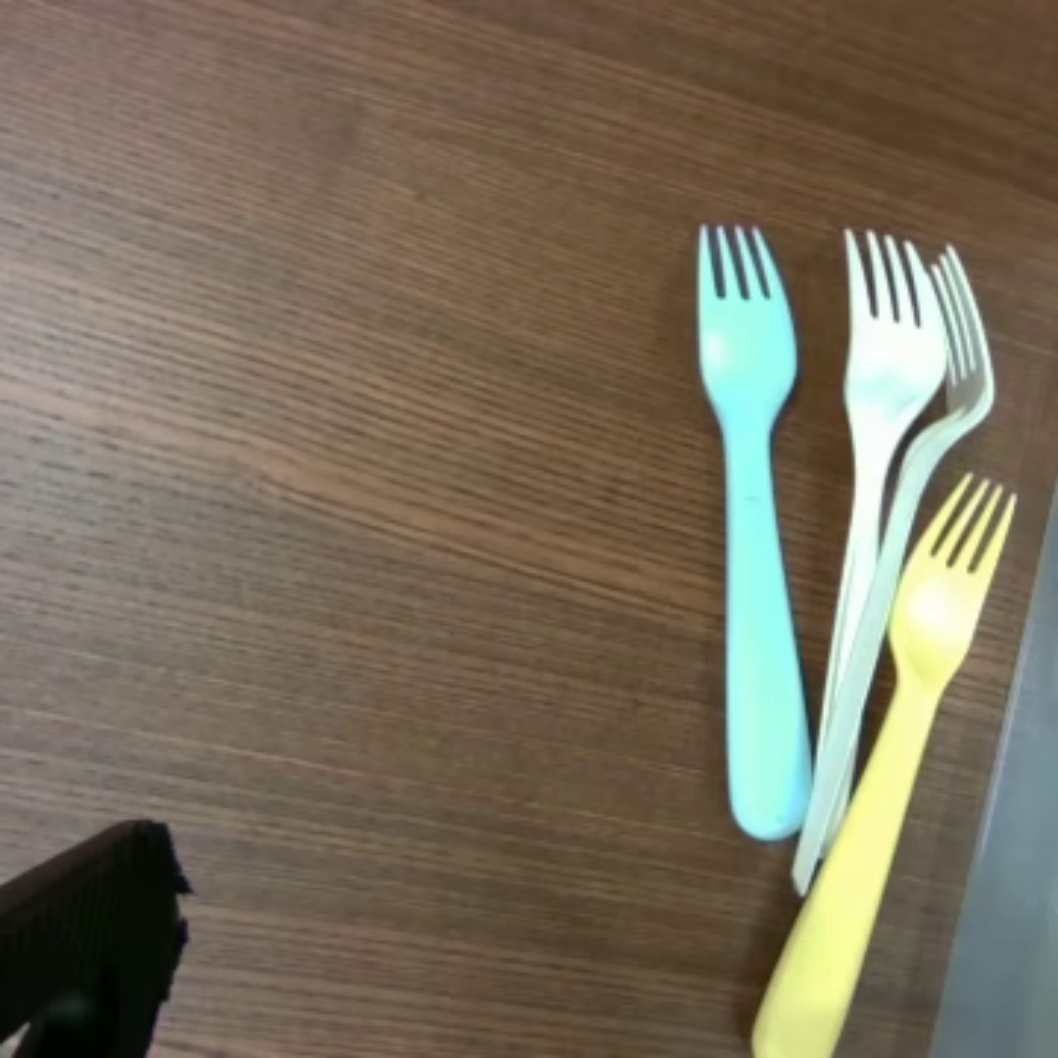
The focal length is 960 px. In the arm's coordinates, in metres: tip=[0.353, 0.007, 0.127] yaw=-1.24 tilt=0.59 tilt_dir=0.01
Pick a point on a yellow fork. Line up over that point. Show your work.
Yellow fork: pixel (953, 556)
Spot straight below the gripper: (515, 726)
Error right in the picture ≈ 0.117 m
Error up in the picture ≈ 0.044 m
Picture right, in the arm's axes = (cos(yaw), sin(yaw)) = (cos(-1.24), sin(-1.24)) = (0.325, -0.946)
Picture up, in the arm's axes = (-sin(yaw), cos(yaw)) = (0.946, 0.325)
Move = error right × picture right + error up × picture up = 0.117 × (0.325, -0.946) + 0.044 × (0.946, 0.325) = (0.080, -0.096) m
New position = tip + move = (0.353, 0.007) + (0.080, -0.096) = (0.433, -0.089) m
Length of the move = √(0.080² + (-0.096)²) = 0.125 m
Lined up already (within 0.02 m)? 0.125 ≥ 0.02, so no
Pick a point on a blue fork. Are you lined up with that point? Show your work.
Blue fork: pixel (745, 324)
Spot straight below the gripper: (515, 726)
Error right in the picture ≈ 0.054 m
Error up in the picture ≈ 0.101 m
Picture right, in the arm's axes = (cos(yaw), sin(yaw)) = (cos(-1.24), sin(-1.24)) = (0.325, -0.946)
Picture up, in the arm's axes = (-sin(yaw), cos(yaw)) = (0.946, 0.325)
Move = error right × picture right + error up × picture up = 0.054 × (0.325, -0.946) + 0.101 × (0.946, 0.325) = (0.113, -0.018) m
New position = tip + move = (0.353, 0.007) + (0.113, -0.018) = (0.466, -0.011) m
Length of the move = √(0.113² + (-0.018)²) = 0.114 m
Lined up (within 0.02 m)? 0.114 ≥ 0.02, so no
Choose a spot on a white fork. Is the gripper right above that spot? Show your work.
White fork: pixel (968, 351)
Spot straight below the gripper: (515, 726)
Error right in the picture ≈ 0.114 m
Error up in the picture ≈ 0.097 m
Picture right, in the arm's axes = (cos(yaw), sin(yaw)) = (cos(-1.24), sin(-1.24)) = (0.325, -0.946)
Picture up, in the arm's axes = (-sin(yaw), cos(yaw)) = (0.946, 0.325)
Move = error right × picture right + error up × picture up = 0.114 × (0.325, -0.946) + 0.097 × (0.946, 0.325) = (0.129, -0.076) m
New position = tip + move = (0.353, 0.007) + (0.129, -0.076) = (0.482, -0.069) m
Length of the move = √(0.129² + (-0.076)²) = 0.150 m
Lined up (within 0.02 m)? 0.150 ≥ 0.02, so no
